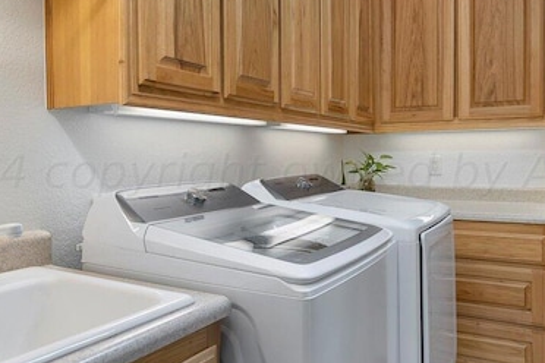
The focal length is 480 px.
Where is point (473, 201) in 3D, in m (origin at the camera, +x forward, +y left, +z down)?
(3.17, -1.28, 0.12)

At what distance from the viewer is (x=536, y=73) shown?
2768 mm

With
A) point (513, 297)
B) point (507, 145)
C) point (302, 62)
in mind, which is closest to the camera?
point (302, 62)

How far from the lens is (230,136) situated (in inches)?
87.6

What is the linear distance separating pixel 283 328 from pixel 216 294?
0.58 ft

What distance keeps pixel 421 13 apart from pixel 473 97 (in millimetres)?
609

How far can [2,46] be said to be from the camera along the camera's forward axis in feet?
4.21

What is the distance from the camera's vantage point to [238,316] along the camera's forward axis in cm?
112

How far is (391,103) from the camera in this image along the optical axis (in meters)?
3.11

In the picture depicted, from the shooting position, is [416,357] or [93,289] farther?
[416,357]

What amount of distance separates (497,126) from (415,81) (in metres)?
0.54

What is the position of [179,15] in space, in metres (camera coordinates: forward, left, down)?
(1.44, 0.29, -0.51)

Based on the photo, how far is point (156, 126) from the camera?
179cm

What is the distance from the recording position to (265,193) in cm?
203

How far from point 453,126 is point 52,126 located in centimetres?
235

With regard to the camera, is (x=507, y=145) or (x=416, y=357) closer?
(x=416, y=357)

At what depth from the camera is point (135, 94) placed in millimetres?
1313

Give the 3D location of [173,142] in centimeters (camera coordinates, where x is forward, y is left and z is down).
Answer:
(189, 40, -16)

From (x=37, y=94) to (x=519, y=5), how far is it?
8.60 feet

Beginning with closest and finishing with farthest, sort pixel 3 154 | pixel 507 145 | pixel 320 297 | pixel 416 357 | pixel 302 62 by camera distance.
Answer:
pixel 320 297, pixel 3 154, pixel 416 357, pixel 302 62, pixel 507 145

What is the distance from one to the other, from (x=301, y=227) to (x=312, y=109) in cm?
86

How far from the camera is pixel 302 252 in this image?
4.08 ft

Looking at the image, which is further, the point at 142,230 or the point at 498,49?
the point at 498,49
